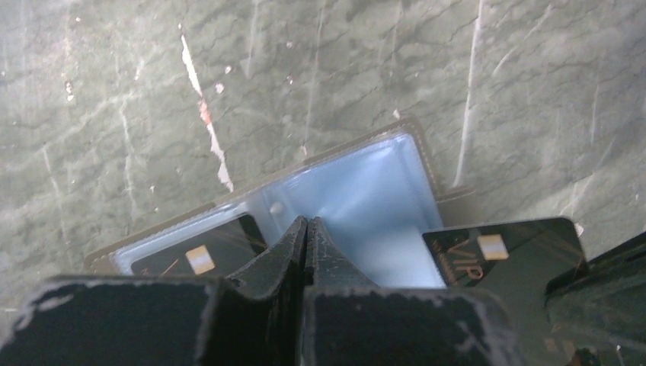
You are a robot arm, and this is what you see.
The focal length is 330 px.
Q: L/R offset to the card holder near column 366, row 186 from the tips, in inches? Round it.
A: That's 1 in to the right.
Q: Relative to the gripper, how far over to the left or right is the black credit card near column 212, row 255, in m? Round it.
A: Just about 0.04 m to the left.
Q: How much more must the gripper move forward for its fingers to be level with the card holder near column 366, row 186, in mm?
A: About 17 mm along the axis.
